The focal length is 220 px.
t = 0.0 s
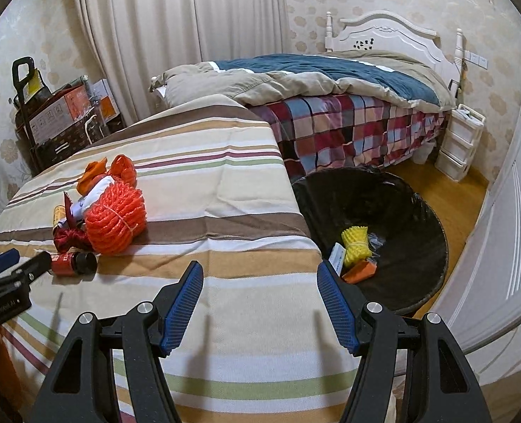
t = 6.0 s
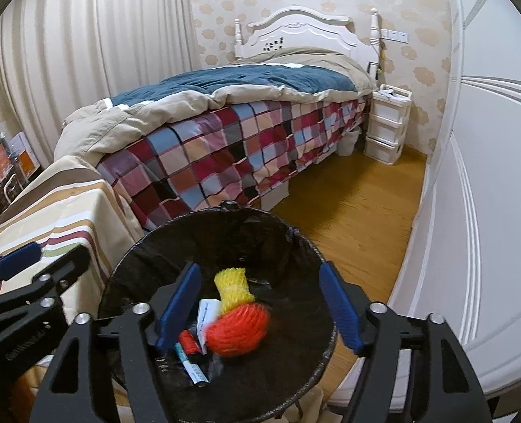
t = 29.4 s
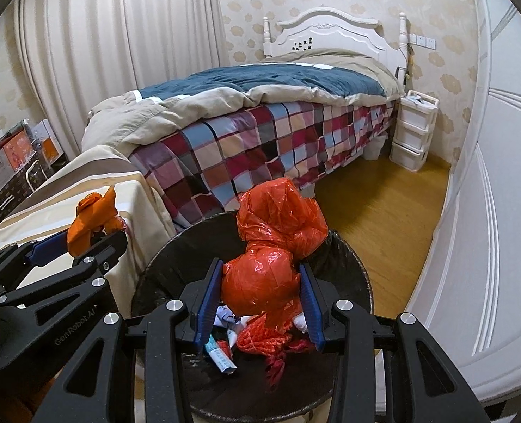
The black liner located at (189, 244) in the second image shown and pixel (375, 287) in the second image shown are 76.3 centimeters apart.
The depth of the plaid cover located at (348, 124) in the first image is 64.6 centimeters.
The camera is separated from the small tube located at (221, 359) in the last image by 22.5 centimeters.
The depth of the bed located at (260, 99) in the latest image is 55.0 centimeters.
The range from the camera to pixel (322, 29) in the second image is 132.6 centimeters.
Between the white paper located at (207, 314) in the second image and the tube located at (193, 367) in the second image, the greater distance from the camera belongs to the white paper.
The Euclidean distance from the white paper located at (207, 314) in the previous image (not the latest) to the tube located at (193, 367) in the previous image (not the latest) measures 8.3 centimeters.
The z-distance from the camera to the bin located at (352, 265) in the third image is 23.4 centimeters.
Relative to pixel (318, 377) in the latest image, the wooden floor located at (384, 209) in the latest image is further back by 92.2 centimeters.
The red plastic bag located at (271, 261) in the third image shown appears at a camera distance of 9.7 centimeters.
